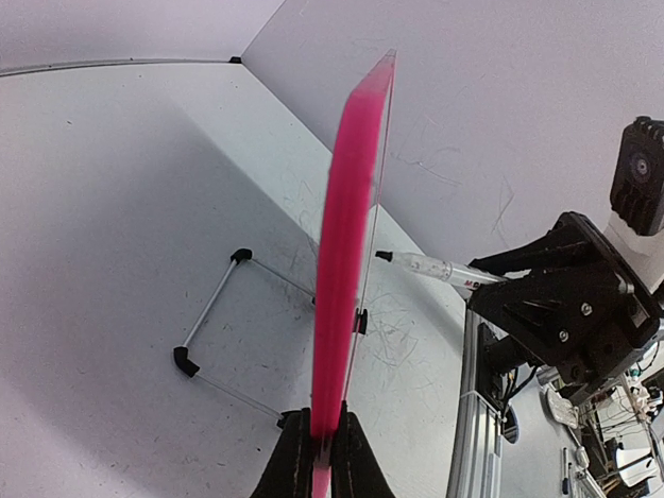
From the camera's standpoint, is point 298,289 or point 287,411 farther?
point 298,289

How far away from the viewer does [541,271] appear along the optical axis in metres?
0.18

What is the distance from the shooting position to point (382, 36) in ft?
2.04

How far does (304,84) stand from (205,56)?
21.6cm

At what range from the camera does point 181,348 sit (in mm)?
264

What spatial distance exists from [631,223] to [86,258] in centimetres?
37.4

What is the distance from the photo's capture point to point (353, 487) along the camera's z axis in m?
0.06

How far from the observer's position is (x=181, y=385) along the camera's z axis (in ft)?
0.82

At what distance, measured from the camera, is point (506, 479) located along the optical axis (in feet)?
1.48

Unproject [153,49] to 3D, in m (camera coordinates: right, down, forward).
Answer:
(-0.293, -0.327, 0.482)

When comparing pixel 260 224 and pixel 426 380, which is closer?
pixel 260 224

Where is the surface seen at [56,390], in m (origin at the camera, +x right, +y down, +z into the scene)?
(-0.181, 0.095, 0.178)

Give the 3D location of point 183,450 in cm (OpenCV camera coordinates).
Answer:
(-10.6, 14.6, 21.7)

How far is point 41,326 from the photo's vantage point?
19.3 centimetres

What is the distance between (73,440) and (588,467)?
3.754ft

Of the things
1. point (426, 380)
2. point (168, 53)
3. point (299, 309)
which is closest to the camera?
point (299, 309)

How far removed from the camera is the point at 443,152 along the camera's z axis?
67.8cm

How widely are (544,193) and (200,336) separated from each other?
0.67 metres

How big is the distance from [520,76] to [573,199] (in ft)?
0.87

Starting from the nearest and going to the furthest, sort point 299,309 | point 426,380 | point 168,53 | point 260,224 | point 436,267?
point 436,267 < point 299,309 < point 260,224 < point 426,380 < point 168,53

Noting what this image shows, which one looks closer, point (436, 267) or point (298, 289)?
point (436, 267)

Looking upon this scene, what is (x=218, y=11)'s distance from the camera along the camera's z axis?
52.7cm

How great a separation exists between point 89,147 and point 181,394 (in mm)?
264
